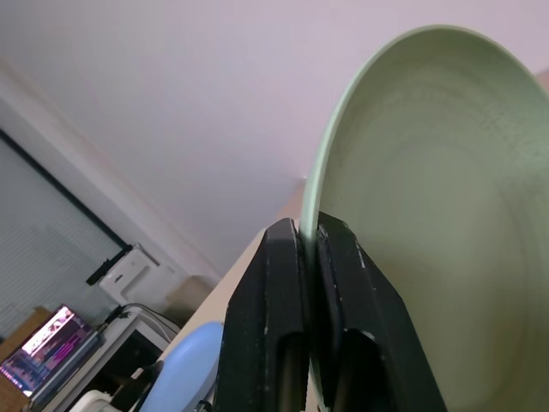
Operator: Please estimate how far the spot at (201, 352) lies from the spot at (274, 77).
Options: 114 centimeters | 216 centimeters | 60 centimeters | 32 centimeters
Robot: 60 centimeters
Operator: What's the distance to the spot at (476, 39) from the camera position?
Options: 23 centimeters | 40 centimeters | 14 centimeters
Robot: 14 centimeters
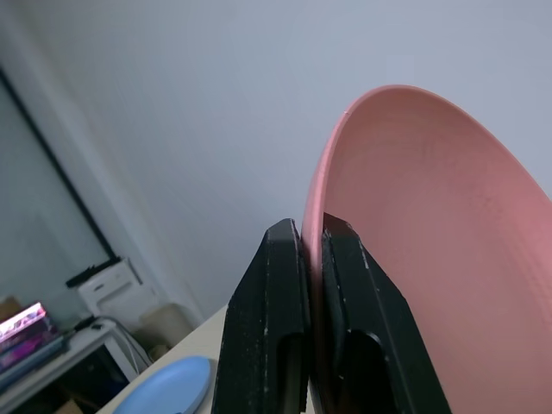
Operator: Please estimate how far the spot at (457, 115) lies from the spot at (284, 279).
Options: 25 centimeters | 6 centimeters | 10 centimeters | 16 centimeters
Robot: 16 centimeters
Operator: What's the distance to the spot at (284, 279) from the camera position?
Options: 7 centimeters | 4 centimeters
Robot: 7 centimeters
